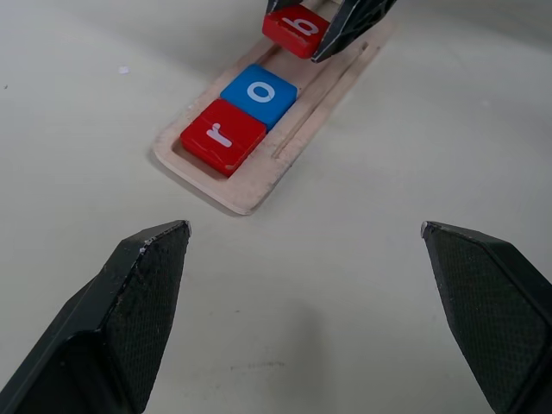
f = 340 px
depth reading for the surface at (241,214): 0.159 meters.
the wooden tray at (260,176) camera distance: 0.166 meters.
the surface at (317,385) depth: 0.130 meters.
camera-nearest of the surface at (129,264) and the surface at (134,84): The surface at (129,264).
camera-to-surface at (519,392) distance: 0.061 meters.
